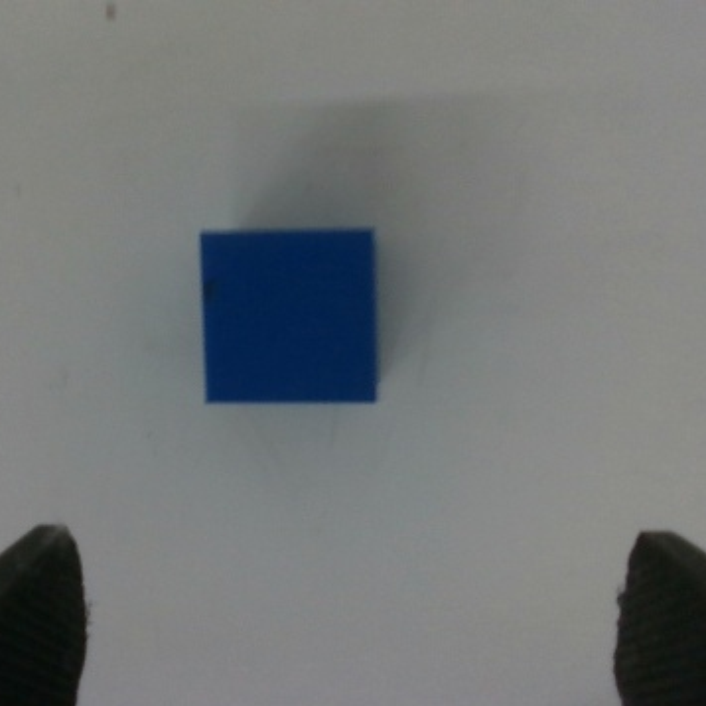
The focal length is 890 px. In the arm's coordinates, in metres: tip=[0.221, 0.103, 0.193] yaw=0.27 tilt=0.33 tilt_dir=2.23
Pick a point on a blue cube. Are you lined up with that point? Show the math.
Blue cube: pixel (286, 314)
Where the gripper would land: (392, 417)
Gap right in the image ≈ -0.030 m
Gap up in the image ≈ 0.035 m
Image right, in the arm's axes = (cos(yaw), sin(yaw)) = (cos(0.27), sin(0.27)) = (0.964, 0.267)
Image up, in the arm's axes = (-sin(yaw), cos(yaw)) = (-0.267, 0.964)
Move = gap right · image right + gap up · image up = -0.030 · (0.964, 0.267) + 0.035 · (-0.267, 0.964) = (-0.038, 0.026) m
New position = tip + move = (0.221, 0.103) + (-0.038, 0.026) = (0.183, 0.129) m
Length of the move = √((-0.038)² + 0.026²) = 0.046 m
Lined up (within 0.02 m)? 0.046 ≥ 0.02, so no
